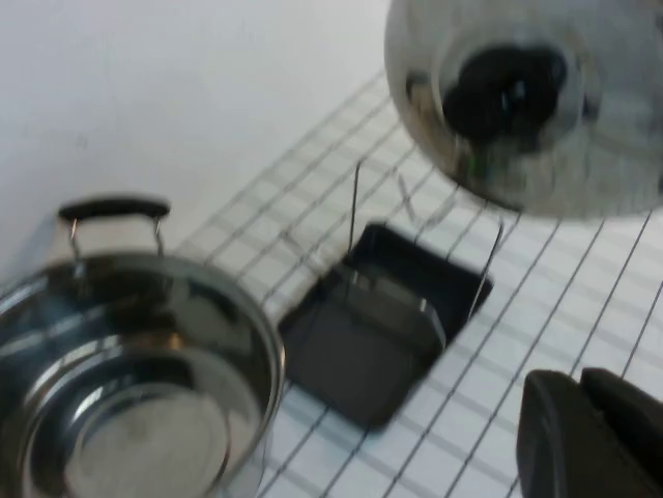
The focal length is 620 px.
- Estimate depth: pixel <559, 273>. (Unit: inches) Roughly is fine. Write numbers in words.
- Twenty-six inches.
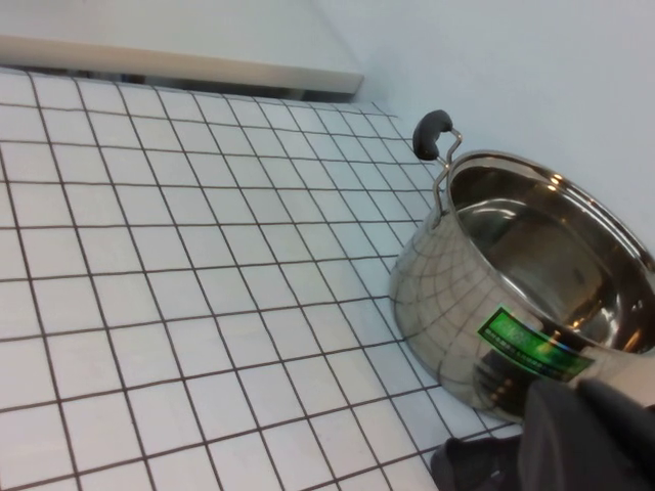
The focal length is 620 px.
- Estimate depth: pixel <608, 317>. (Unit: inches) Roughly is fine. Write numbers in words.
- Twenty-four inches.
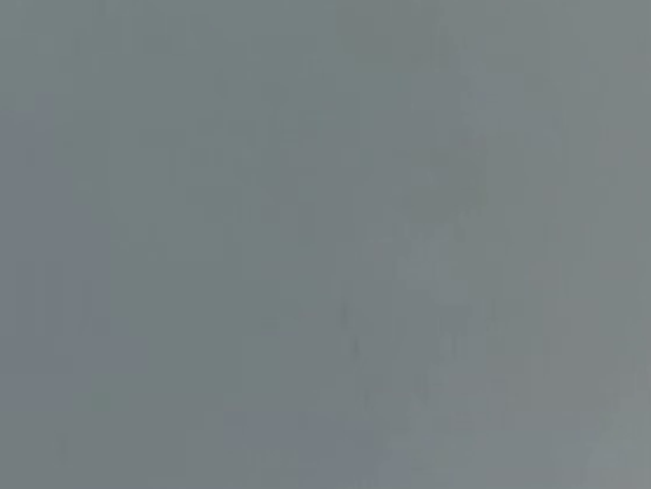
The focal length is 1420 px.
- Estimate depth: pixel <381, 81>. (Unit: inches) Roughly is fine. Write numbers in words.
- Twenty-three inches.
